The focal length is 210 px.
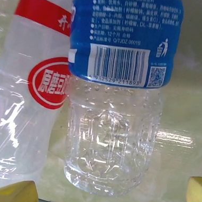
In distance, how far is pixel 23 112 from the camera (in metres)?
0.138

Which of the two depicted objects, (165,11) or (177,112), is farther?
(177,112)

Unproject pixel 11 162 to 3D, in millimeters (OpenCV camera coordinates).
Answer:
(-64, 44, 146)

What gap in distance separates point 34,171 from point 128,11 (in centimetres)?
13.1

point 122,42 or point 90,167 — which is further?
point 90,167

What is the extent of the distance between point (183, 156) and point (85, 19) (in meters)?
0.134

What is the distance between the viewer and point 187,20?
0.472 ft

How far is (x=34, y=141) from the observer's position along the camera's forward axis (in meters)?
0.148

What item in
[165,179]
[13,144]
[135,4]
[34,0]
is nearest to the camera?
[135,4]

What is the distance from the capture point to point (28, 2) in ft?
0.402

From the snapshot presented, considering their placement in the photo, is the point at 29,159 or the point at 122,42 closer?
the point at 122,42

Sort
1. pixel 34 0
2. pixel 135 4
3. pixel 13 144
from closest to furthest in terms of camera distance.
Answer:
1. pixel 135 4
2. pixel 34 0
3. pixel 13 144

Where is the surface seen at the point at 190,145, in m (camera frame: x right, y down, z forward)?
(0.074, 0.036, 0.166)

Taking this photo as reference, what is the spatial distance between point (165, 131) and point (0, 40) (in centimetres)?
16.1

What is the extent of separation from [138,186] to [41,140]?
0.100 meters

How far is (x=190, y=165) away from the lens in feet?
0.558

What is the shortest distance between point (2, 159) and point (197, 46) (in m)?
0.161

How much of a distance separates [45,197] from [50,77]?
0.150 m

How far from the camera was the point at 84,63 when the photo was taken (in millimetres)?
110

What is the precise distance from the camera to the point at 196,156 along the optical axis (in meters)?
0.167

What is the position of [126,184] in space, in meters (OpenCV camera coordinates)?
(0.016, 0.053, 0.128)

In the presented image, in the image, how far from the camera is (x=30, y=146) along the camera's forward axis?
0.148 m

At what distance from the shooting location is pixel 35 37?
4.93 inches
